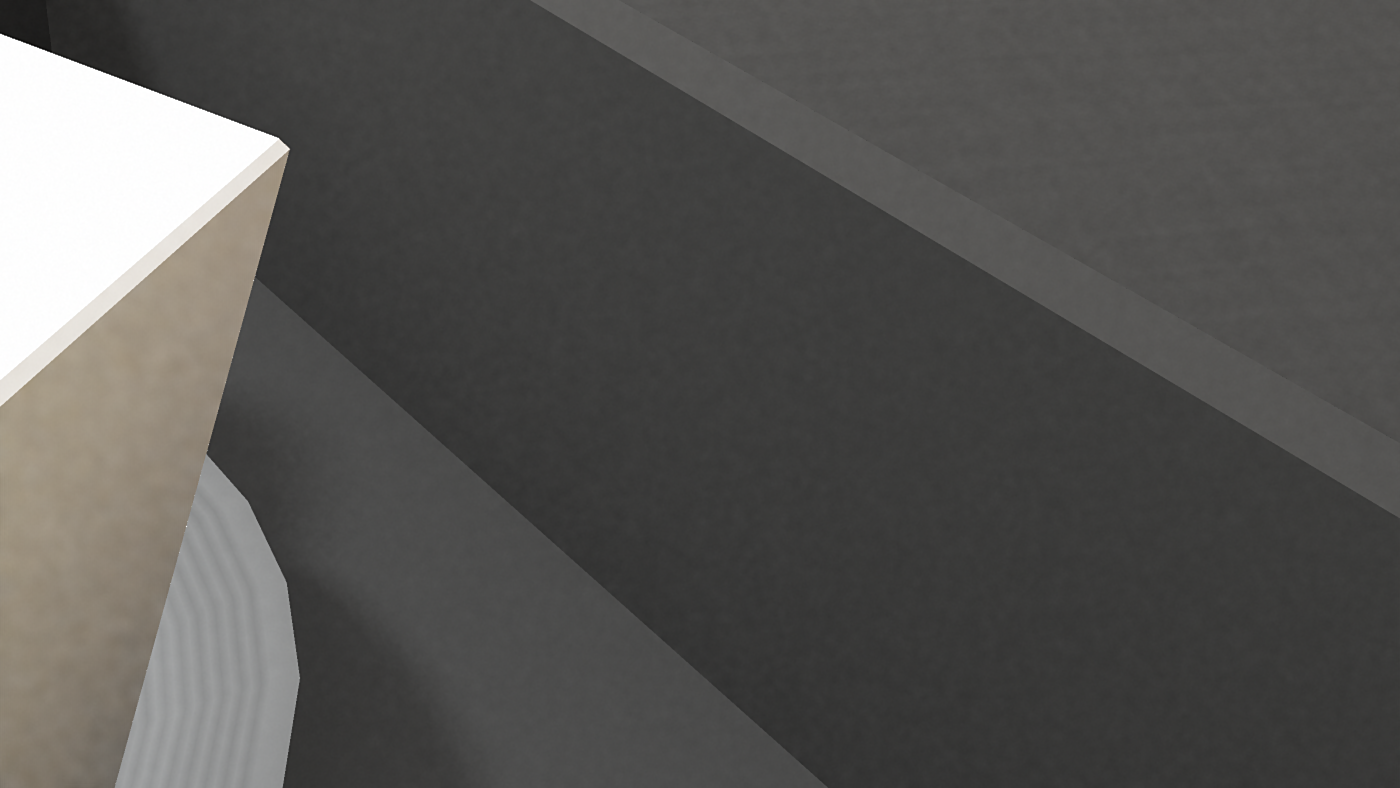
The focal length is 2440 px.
Question: Give me the range from the camera to pixel (930, 168).
Answer: 42.0 cm

Question: Compute the depth difference, pixel (610, 622) minus pixel (88, 374).
Answer: 14.7 cm

Question: Give me the depth of pixel (617, 664).
Answer: 28.9 cm

Question: As seen in the photo, which lies farther from the camera: pixel (1005, 735) or pixel (419, 98)?
Answer: pixel (419, 98)

Question: the depth at pixel (794, 747)?
Answer: 27.4 cm

